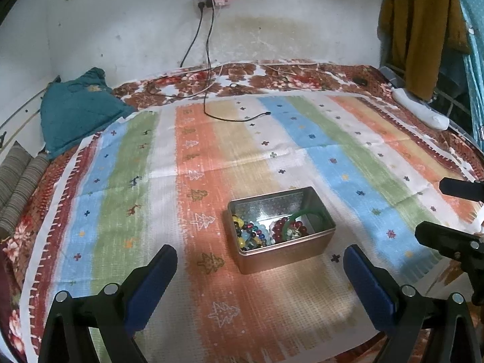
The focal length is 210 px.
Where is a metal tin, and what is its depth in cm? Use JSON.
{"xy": [264, 208], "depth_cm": 33.3}
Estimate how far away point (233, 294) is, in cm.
25.8
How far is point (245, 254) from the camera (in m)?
0.245
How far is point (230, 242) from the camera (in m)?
0.321
